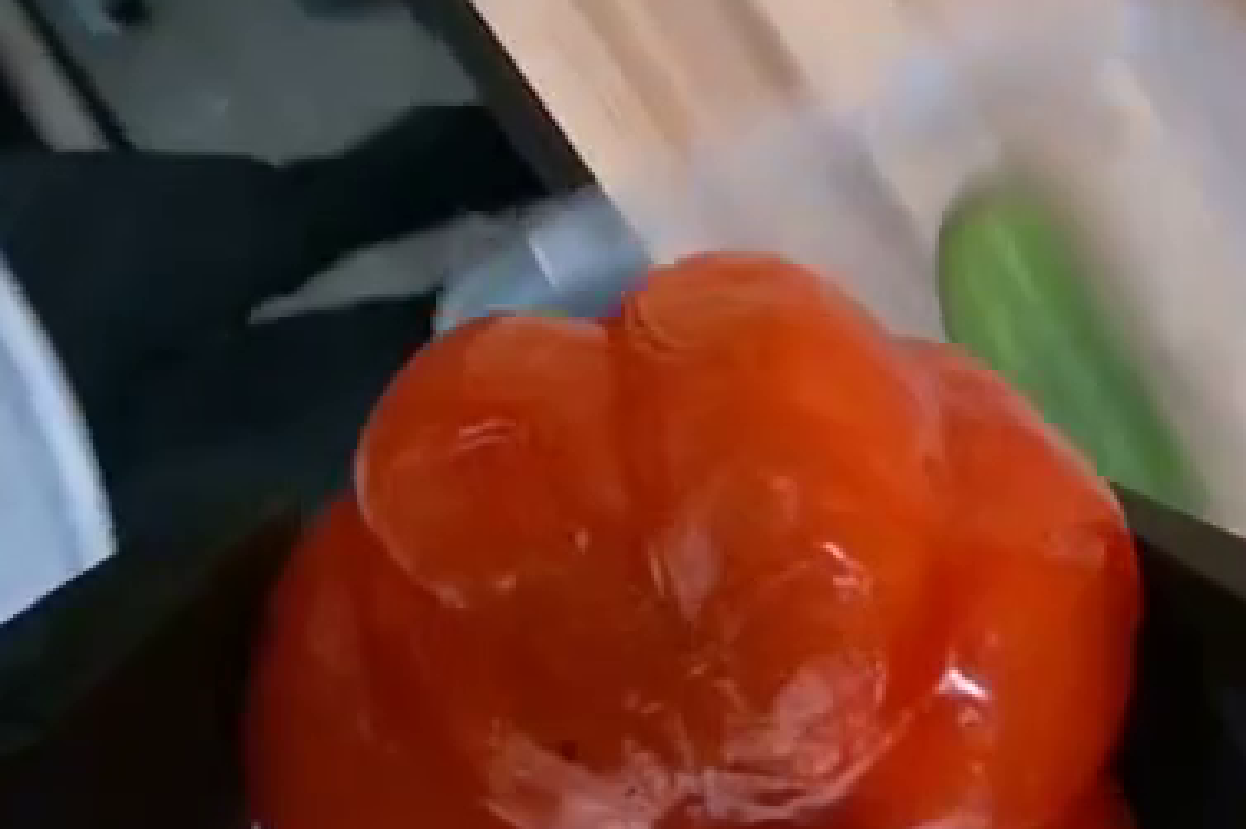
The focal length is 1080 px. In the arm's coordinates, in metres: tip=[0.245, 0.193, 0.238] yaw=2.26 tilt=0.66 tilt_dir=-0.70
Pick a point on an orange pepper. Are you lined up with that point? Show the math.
Orange pepper: pixel (695, 655)
Where the gripper would land, going straight down: (694, 514)
Offset right in the picture ≈ 0.018 m
Offset up in the picture ≈ 0.014 m, ignoring height (the point only appears below the landing spot because of the viewpoint)
Picture right, in the arm's axes = (cos(yaw), sin(yaw)) = (cos(2.26), sin(2.26)) = (-0.636, 0.772)
Picture up, in the arm's axes = (-sin(yaw), cos(yaw)) = (-0.772, -0.636)
Move = offset right * picture right + offset up * picture up = 0.018 * (-0.636, 0.772) + 0.014 * (-0.772, -0.636) = (-0.022, 0.005) m
Goal = tip + move = (0.245, 0.193) + (-0.022, 0.005) = (0.223, 0.198) m
Distance to move = sqrt((-0.022)^2 + 0.005^2) = 0.023 m
Lined up (within 0.02 m)? 0.023 >= 0.02, so no
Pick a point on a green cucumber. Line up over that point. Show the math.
Green cucumber: pixel (1026, 318)
Where the gripper would land, going straight down: (694, 514)
Offset right in the picture ≈ -0.024 m, ignoring height (the point only appears right of the landing spot because of the viewpoint)
Offset up in the picture ≈ -0.072 m, ignoring height (the point only appears above the landing spot because of the viewpoint)
Picture right, in the arm's axes = (cos(yaw), sin(yaw)) = (cos(2.26), sin(2.26)) = (-0.636, 0.772)
Picture up, in the arm's axes = (-sin(yaw), cos(yaw)) = (-0.772, -0.636)
Move = offset right * picture right + offset up * picture up = -0.024 * (-0.636, 0.772) + (-0.072) * (-0.772, -0.636) = (0.071, 0.027) m
Goal = tip + move = (0.245, 0.193) + (0.071, 0.027) = (0.316, 0.220) m
Distance to move = sqrt(0.071^2 + 0.027^2) = 0.076 m
Lined up already (within 0.02 m)? 0.076 >= 0.02, so no
